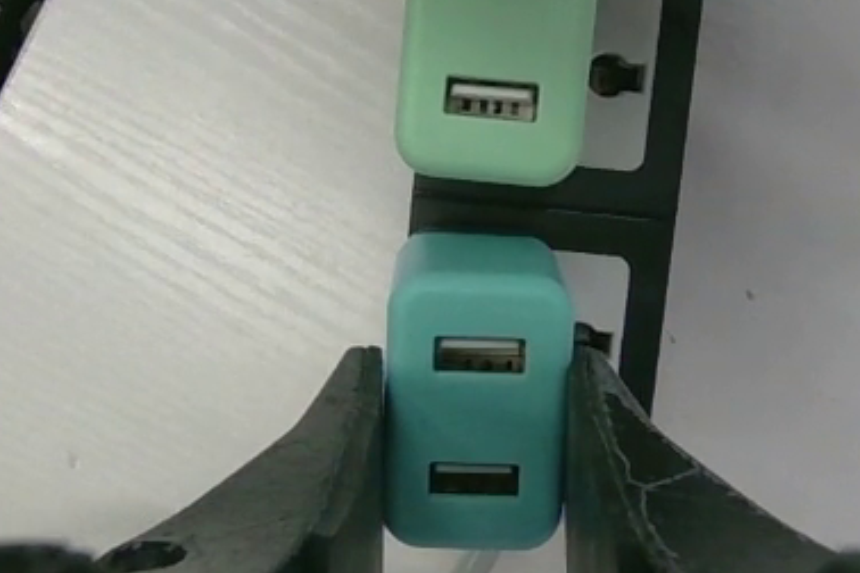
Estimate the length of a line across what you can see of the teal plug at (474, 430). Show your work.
Physical span ~ 4.4 cm
Edge pixels: (467, 547), (486, 234)
Span in pixels = sqrt((486 - 467)**2 + (547 - 234)**2) = 314 px
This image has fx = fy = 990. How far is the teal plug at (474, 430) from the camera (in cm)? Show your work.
Depth = focal length * physical span / span in pixels = 990 * 4.4 / 314 = 13.9 cm
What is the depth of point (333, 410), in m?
0.114
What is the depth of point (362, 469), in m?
0.098
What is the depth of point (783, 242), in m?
0.225
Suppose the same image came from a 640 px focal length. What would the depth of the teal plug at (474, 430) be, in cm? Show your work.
Depth = focal length * physical span / span in pixels = 640 * 4.4 / 314 = 9.0 cm
